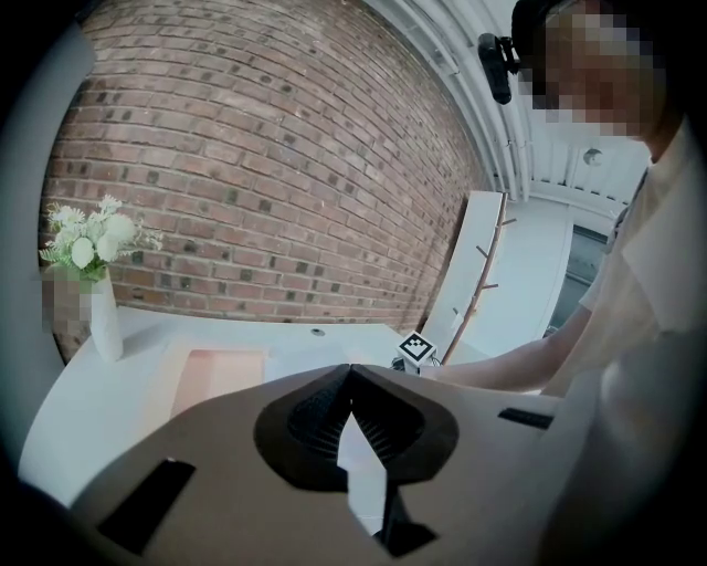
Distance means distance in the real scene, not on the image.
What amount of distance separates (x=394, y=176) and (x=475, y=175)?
130.3cm

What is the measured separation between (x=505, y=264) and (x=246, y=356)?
102.17 inches

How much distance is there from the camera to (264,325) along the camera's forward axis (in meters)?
0.571

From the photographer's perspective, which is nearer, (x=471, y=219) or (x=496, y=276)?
(x=471, y=219)

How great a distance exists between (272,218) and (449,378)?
643 mm

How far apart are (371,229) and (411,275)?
0.494 m

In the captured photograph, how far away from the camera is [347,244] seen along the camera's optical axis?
0.712 meters

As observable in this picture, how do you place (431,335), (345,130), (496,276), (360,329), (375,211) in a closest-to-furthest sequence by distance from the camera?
(345,130) < (375,211) < (360,329) < (431,335) < (496,276)

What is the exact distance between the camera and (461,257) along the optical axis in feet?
3.869

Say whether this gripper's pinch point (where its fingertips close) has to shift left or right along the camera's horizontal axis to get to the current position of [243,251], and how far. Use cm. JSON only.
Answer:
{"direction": "left", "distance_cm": 35.9}

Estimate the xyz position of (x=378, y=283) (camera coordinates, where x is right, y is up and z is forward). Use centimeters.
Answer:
(15.0, 0.1, 91.2)

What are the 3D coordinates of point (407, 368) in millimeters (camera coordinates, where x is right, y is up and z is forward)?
(104, -159, 283)

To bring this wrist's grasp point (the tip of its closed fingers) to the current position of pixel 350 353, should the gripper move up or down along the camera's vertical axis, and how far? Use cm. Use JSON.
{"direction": "down", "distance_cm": 20.4}

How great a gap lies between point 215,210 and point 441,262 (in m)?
1.463

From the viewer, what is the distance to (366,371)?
0.095m

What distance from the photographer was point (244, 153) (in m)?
0.378

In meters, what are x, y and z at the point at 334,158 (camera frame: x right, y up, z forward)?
(-0.064, 0.473, 0.542)

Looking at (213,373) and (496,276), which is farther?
(496,276)

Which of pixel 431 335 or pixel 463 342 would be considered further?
pixel 431 335

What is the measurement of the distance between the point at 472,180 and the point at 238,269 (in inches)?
77.28

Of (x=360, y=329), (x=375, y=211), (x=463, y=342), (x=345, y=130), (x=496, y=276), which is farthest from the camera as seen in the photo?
(x=496, y=276)

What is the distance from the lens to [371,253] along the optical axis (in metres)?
0.810

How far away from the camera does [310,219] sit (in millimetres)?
582

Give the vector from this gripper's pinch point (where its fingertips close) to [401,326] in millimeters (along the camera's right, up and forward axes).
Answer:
(382, -280, 1130)

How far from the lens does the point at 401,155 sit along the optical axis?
0.707 metres

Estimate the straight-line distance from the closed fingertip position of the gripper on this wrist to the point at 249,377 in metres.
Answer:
0.377

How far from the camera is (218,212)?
1.318 ft
